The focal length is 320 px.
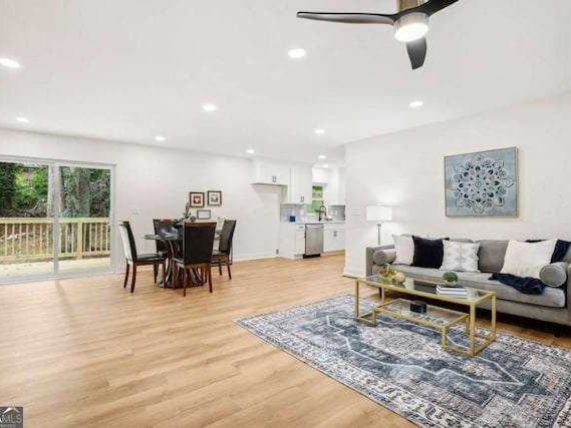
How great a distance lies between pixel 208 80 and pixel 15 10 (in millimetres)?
1469

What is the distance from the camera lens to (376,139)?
5.30 metres

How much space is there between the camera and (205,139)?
561 centimetres

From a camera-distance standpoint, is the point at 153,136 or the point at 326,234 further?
the point at 326,234

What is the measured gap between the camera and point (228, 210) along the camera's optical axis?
717 centimetres

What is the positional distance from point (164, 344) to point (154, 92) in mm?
2554

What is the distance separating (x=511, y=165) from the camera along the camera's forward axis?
3833mm

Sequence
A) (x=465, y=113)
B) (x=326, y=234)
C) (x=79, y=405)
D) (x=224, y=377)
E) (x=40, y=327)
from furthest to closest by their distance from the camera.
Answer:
(x=326, y=234) > (x=465, y=113) > (x=40, y=327) > (x=224, y=377) > (x=79, y=405)

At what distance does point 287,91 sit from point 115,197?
4016 mm

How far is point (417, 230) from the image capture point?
4746 mm

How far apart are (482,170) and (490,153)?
0.73ft

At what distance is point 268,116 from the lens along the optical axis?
4266 millimetres

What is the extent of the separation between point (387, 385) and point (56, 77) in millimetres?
3829

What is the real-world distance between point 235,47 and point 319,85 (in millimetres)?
1041

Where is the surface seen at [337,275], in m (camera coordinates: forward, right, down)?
(5.65, 0.93, 1.09)

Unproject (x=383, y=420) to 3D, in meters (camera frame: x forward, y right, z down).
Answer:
(1.73, 0.53, 1.12)

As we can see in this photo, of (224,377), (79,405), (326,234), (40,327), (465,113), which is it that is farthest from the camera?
(326,234)

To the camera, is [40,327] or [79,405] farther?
[40,327]

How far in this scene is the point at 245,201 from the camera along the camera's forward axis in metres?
7.45

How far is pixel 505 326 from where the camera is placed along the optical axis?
10.5 feet

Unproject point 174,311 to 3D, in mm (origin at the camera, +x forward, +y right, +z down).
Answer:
(3566, -1261, 1102)

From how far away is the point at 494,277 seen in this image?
11.0 ft

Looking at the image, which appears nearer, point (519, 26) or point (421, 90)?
point (519, 26)
